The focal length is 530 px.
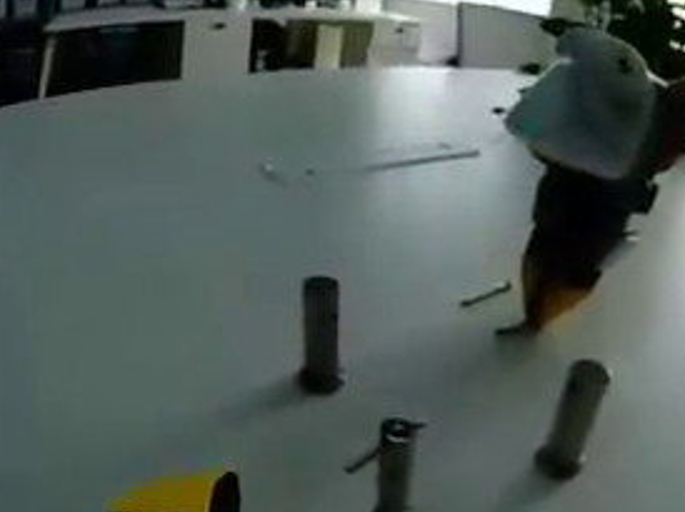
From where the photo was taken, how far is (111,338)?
326mm

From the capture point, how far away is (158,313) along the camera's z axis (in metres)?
0.352

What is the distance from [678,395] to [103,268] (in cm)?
43.0

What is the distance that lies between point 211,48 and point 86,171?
2.431m

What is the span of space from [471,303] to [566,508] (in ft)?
0.596

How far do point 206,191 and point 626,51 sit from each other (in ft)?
1.382

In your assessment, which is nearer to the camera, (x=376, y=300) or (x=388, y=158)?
(x=376, y=300)

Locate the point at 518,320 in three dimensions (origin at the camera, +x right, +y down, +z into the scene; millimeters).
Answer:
(124, 47, 362)

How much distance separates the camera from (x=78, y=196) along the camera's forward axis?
20.18 inches

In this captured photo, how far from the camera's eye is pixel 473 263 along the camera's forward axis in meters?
0.431

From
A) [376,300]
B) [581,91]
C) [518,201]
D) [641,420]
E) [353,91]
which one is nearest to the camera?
[581,91]

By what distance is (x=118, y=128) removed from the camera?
2.347ft

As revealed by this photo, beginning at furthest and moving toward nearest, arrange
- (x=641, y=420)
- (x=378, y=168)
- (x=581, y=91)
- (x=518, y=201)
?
(x=378, y=168) → (x=518, y=201) → (x=641, y=420) → (x=581, y=91)

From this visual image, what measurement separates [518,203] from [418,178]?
0.391 feet

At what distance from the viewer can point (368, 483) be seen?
9.47 inches

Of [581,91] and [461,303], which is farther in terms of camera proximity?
[461,303]

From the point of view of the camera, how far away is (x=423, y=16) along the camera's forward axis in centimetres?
392.7

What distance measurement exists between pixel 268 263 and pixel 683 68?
79.6 cm

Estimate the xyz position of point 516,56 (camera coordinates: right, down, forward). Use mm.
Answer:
(609, -749, 1797)

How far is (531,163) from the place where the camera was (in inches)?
27.06

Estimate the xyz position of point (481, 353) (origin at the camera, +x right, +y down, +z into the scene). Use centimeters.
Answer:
(8.8, 6.3, 32.9)

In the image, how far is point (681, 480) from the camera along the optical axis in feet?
0.736

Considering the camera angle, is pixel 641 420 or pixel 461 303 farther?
pixel 461 303
